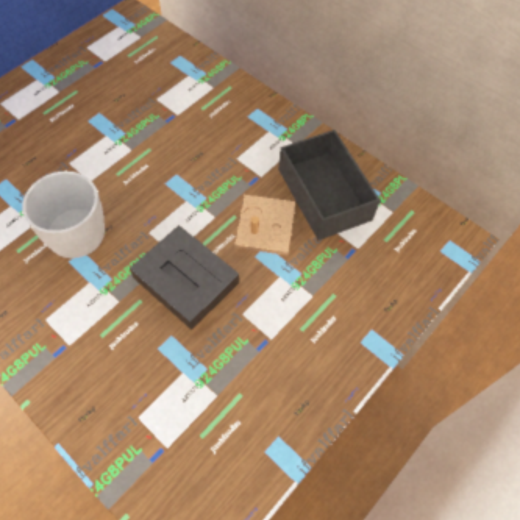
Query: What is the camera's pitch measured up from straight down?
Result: 28°
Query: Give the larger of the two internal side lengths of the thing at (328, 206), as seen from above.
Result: 15.5 cm
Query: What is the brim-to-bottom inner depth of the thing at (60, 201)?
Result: 9.0 cm
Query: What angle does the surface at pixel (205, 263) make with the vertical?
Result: 84°
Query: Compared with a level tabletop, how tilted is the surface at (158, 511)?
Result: 0°
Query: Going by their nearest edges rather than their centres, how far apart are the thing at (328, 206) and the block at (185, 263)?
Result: 15.4 cm
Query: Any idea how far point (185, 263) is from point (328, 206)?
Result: 27.3 cm
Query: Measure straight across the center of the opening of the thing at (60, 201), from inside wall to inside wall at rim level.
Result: 10.7 cm
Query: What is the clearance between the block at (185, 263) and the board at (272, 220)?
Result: 4.3 cm
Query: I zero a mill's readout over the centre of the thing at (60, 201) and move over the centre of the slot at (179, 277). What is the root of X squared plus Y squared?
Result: 21.0 cm
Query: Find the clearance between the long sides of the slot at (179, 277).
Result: 2.0 cm
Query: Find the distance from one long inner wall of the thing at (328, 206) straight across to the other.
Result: 9.7 cm
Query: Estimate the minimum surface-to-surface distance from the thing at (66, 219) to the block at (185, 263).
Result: 8.0 cm
